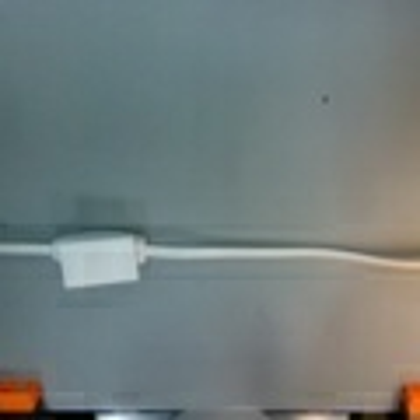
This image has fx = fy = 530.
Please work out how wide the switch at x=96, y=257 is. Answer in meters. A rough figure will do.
0.03m
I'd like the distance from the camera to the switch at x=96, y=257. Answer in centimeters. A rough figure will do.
32cm
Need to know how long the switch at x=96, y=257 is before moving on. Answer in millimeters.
50mm
